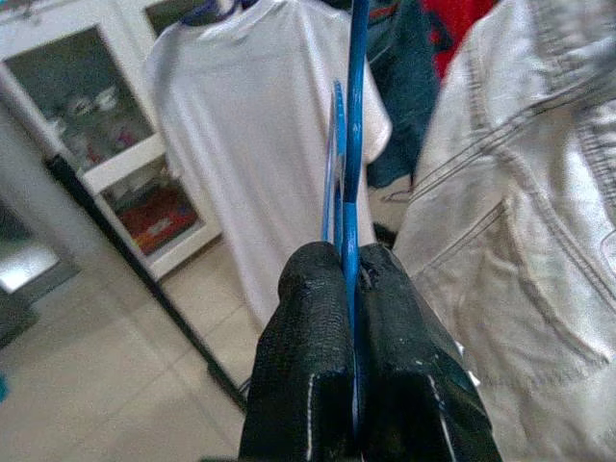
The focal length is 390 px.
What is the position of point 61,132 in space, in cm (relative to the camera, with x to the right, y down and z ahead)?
(-65.0, -24.7, 101.2)

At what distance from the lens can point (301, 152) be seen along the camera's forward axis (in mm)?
672

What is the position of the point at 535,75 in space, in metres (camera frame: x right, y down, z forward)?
(0.147, -0.101, 0.261)

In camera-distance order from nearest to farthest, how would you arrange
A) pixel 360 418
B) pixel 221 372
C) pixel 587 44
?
pixel 360 418 → pixel 587 44 → pixel 221 372

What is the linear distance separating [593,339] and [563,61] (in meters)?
0.188

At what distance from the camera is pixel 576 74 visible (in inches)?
9.68

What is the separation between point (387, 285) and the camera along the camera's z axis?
0.076 m

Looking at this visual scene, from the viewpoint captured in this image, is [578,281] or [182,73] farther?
[182,73]

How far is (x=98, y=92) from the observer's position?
1.044 m

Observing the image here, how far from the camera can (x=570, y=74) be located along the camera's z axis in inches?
9.76

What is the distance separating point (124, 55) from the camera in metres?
1.036

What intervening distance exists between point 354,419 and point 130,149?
121.8 cm

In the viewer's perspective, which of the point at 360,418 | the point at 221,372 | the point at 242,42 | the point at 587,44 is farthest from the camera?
the point at 221,372

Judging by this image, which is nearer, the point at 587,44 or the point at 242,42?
the point at 587,44

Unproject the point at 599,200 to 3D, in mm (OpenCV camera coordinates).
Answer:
(189, -18, 261)

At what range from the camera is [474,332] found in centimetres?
33.6

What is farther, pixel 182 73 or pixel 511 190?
pixel 182 73

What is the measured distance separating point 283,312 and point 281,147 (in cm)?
62.3

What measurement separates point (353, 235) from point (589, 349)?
277mm

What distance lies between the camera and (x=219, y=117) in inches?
25.39

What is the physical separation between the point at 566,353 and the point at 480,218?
114 millimetres

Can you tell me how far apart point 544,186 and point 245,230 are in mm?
597

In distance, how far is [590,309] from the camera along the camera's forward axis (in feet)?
0.896
